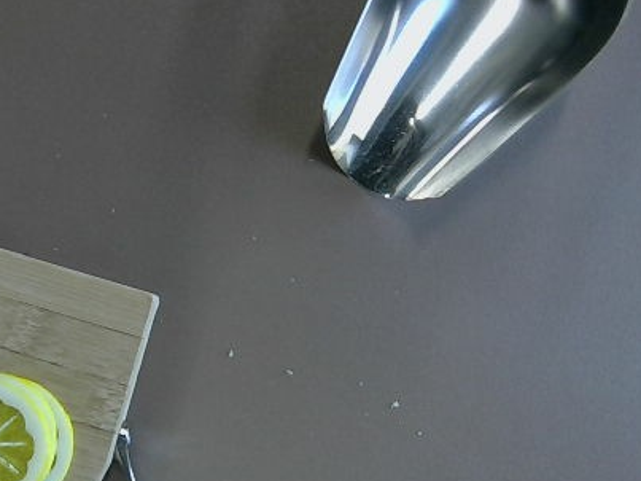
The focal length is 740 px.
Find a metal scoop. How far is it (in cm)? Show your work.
Pixel: (471, 32)
Edge pixels: (366, 4), (555, 91)
Size in the image = sqrt((555 - 366)^2 + (91 - 4)^2) = 208 px
Real size ≈ 9.0 cm
Distance from the camera = focal length * real size / size in the image = 740 * 9.0 / 208 = 32.0 cm
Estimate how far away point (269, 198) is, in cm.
34.3
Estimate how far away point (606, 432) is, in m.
0.345
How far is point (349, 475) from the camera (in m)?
0.346
